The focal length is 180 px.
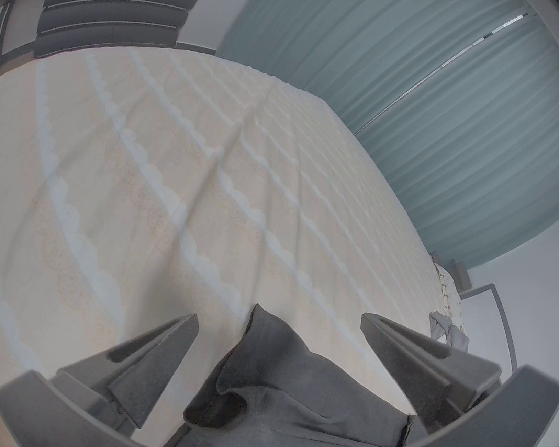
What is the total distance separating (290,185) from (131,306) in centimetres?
23.5

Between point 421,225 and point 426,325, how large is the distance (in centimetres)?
124.9

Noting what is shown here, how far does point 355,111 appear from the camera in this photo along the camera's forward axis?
1212 millimetres

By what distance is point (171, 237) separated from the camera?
11.7cm

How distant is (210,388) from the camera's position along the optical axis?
87mm

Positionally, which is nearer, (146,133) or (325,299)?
(146,133)

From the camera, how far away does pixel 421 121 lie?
3.294 feet

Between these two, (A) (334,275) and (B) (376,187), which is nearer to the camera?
(A) (334,275)

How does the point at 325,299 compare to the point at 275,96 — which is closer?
the point at 325,299

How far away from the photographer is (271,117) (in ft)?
1.15

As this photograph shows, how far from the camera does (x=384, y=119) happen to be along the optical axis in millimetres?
1138

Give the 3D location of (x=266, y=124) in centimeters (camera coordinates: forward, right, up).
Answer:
(31.6, -2.4, 18.9)

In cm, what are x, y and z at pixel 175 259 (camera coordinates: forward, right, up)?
(11.9, -7.8, -2.6)

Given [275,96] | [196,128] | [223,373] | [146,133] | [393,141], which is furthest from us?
[393,141]

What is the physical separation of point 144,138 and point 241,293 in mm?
180

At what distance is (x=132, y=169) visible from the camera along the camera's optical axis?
4.91 inches

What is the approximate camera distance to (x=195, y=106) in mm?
218

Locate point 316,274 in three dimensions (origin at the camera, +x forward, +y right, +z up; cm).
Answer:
(21.2, 4.6, -6.3)

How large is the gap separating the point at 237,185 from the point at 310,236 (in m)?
0.11

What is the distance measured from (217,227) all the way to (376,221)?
0.43m

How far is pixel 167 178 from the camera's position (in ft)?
0.47

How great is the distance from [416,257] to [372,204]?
449 mm

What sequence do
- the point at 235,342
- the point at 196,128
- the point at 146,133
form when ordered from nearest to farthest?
the point at 235,342
the point at 146,133
the point at 196,128
